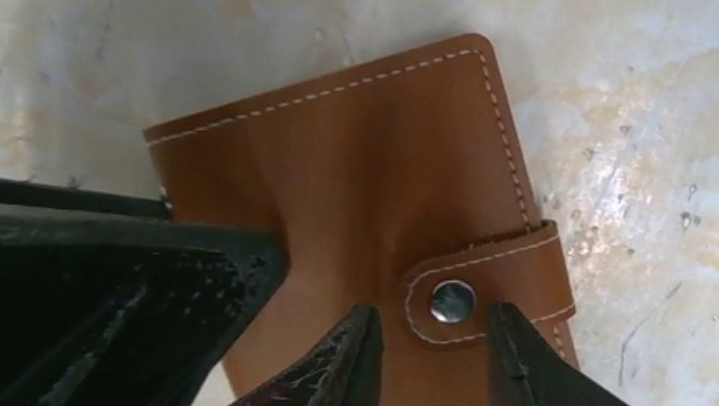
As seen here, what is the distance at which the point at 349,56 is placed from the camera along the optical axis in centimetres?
16.6

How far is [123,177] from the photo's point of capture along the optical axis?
177 mm

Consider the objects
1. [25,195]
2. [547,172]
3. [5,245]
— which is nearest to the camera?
[5,245]

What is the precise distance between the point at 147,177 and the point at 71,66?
0.098ft

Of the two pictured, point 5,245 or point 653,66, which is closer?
point 5,245

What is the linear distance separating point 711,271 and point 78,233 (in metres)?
0.140

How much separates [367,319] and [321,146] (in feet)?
0.137

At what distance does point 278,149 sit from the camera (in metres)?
0.157

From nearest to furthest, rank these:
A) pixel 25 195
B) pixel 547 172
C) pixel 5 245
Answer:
pixel 5 245, pixel 25 195, pixel 547 172

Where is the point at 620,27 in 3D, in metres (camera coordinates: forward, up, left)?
(0.158, 0.040, -0.060)

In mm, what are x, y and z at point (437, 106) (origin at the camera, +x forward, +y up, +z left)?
(154, 21, -17)

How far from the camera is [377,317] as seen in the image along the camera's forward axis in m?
0.148

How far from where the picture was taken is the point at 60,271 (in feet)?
0.370

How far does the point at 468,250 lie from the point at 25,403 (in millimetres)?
87

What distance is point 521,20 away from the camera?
0.524 feet

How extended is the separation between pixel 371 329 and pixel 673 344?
87mm

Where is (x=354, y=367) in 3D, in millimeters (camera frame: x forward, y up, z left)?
(110, -25, 0)

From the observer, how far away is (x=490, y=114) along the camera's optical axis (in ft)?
0.505

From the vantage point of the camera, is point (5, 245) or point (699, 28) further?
point (699, 28)

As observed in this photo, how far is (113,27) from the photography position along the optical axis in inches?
6.71

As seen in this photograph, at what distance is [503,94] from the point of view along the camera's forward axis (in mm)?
154

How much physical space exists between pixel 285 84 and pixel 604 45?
74mm

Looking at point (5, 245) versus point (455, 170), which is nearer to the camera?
point (5, 245)
